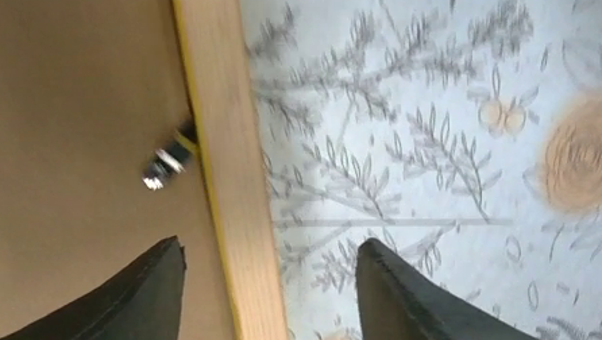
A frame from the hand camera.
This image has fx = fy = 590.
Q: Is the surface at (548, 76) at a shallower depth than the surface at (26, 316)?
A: no
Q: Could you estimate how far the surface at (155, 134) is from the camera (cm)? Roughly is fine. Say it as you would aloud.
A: sixteen centimetres
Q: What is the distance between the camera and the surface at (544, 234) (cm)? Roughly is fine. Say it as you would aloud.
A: twenty-two centimetres
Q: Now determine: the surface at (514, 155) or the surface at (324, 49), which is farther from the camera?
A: the surface at (514, 155)
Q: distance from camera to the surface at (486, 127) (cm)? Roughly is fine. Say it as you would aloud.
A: twenty centimetres
